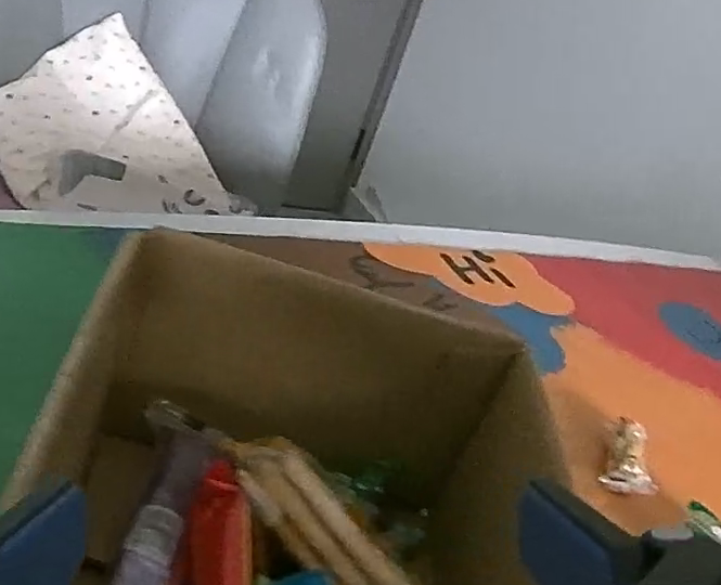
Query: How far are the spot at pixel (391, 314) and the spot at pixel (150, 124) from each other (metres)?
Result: The distance is about 0.787 m.
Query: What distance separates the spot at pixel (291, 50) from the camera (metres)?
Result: Around 1.055 m.
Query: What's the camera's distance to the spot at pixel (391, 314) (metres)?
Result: Approximately 0.301 m.
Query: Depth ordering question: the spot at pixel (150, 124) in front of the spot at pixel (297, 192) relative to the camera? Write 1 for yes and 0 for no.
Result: 1
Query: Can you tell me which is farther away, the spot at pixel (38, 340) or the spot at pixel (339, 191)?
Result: The spot at pixel (339, 191) is more distant.
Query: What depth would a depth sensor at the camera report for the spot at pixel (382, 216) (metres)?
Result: Somewhere near 2.222 m.
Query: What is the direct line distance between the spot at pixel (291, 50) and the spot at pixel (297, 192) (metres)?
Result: I'd say 1.282 m.
